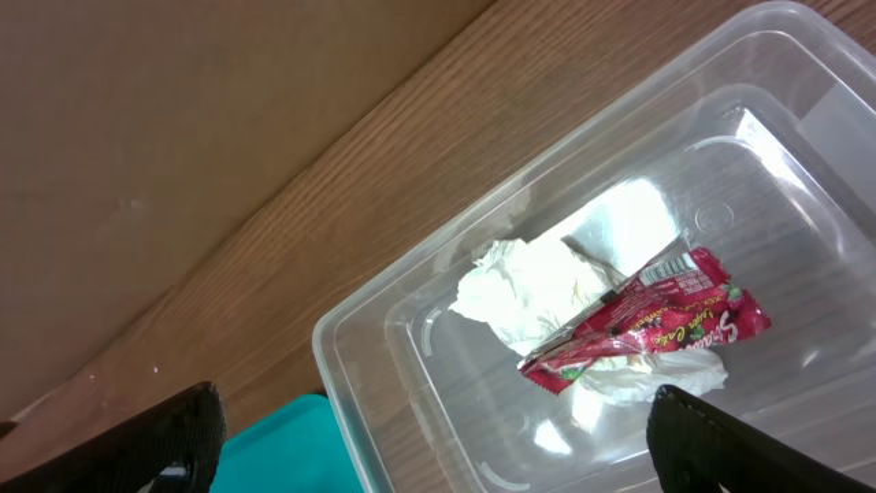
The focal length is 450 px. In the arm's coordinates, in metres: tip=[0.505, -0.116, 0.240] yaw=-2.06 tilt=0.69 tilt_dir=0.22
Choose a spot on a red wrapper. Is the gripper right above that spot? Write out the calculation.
Red wrapper: pixel (679, 308)
Going straight down, the gripper lands at: (585, 326)
Gap right in the picture ≈ 0.050 m
Gap up in the picture ≈ 0.011 m
Picture right, in the arm's axes = (cos(yaw), sin(yaw)) = (cos(-2.06), sin(-2.06)) = (-0.470, -0.883)
Picture up, in the arm's axes = (-sin(yaw), cos(yaw)) = (0.883, -0.470)
Move = gap right * picture right + gap up * picture up = 0.050 * (-0.470, -0.883) + 0.011 * (0.883, -0.470) = (-0.014, -0.049) m
New position = tip + move = (0.505, -0.116) + (-0.014, -0.049) = (0.491, -0.165) m
Distance to move = sqrt((-0.014)^2 + (-0.049)^2) = 0.051 m
Lined up (within 0.02 m)? 0.051 >= 0.02, so no
